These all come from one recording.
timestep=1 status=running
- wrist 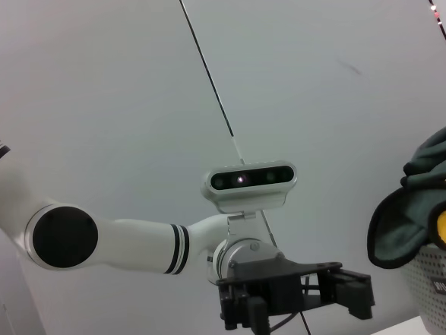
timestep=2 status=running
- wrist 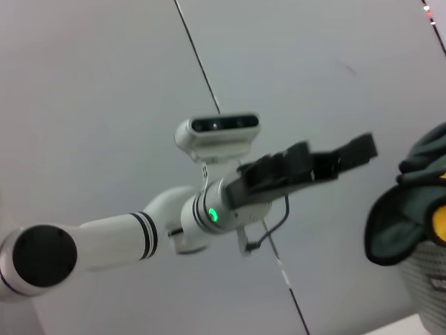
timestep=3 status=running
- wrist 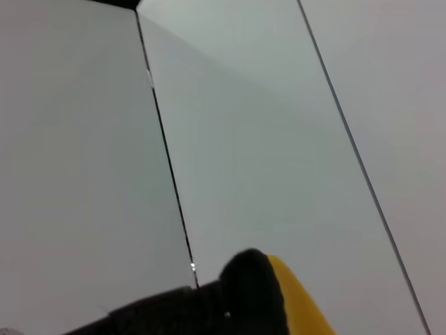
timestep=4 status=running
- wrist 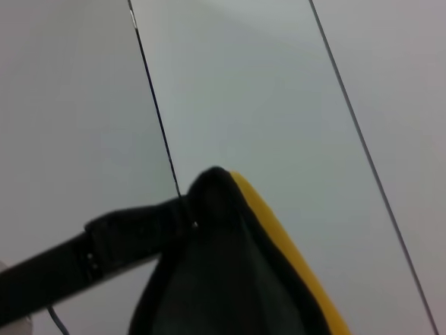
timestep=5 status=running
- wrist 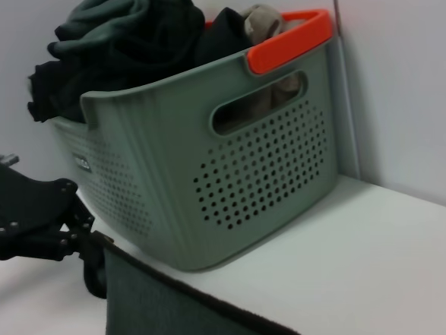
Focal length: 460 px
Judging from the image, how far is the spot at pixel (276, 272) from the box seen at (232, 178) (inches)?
Straight line: 3.9 in.

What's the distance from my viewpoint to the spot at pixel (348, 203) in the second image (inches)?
Close to 30.2 in.

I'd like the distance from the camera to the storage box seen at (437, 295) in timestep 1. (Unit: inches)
It's roughly 22.0 in from the lens.

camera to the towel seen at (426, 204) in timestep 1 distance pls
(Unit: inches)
It's roughly 21.3 in from the lens.

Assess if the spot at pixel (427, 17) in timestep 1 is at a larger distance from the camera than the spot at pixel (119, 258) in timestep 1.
Yes

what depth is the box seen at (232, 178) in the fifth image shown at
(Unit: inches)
Depth: 17.7 in.

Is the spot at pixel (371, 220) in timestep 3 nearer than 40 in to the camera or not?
Yes

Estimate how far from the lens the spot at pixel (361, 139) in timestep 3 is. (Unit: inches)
Maybe 20.3 in.

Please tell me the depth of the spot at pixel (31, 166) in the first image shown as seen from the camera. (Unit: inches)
The depth is 29.5 in.

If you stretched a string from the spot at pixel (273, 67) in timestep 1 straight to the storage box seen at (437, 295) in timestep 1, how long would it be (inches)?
Straight line: 16.5 in.

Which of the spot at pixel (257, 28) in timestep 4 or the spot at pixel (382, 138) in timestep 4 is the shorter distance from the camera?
The spot at pixel (382, 138) in timestep 4 is closest.

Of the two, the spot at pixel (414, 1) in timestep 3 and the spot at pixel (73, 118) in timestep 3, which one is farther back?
The spot at pixel (73, 118) in timestep 3, by depth.

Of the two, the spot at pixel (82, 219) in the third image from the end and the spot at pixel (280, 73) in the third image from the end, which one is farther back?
The spot at pixel (82, 219) in the third image from the end, it's more distant.

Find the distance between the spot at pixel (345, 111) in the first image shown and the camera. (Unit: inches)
Roughly 30.0 in from the viewpoint.

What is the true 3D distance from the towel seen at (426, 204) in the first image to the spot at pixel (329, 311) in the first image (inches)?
The distance is about 11.7 in.

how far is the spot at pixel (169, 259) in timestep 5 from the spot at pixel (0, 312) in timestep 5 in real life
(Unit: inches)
They're about 7.3 in apart.

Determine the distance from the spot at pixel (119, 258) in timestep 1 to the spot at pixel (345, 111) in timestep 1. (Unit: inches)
~18.1 in

